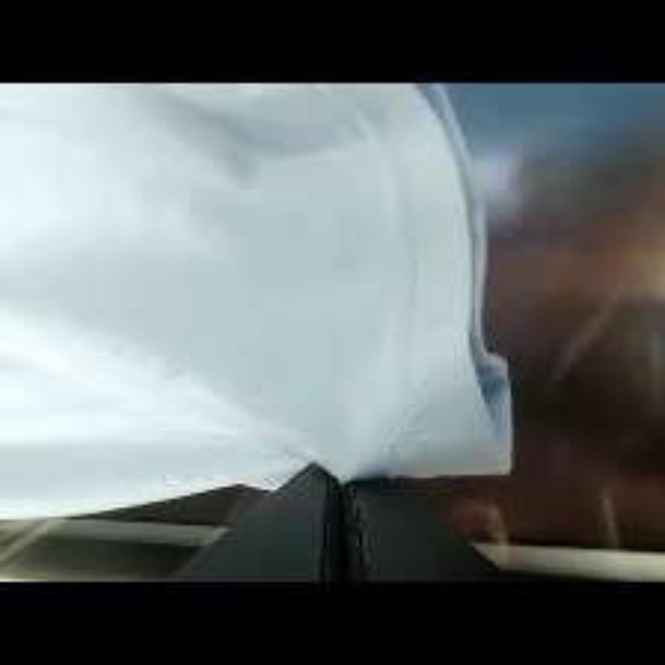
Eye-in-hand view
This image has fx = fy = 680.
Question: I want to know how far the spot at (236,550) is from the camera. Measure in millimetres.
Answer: Approximately 108mm.

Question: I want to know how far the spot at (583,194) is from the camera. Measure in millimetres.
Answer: Approximately 204mm.

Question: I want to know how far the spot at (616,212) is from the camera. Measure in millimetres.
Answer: Approximately 203mm.

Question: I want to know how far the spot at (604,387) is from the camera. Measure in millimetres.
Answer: Approximately 232mm.

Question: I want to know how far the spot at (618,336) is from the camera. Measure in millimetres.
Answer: Approximately 221mm.

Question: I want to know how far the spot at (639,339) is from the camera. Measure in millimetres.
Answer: Approximately 219mm.

